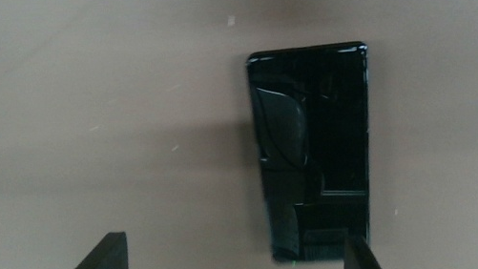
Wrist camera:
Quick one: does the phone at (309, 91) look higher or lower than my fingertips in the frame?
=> Higher.
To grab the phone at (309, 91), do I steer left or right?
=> Right.
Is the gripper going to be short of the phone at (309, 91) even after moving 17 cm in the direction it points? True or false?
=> False.
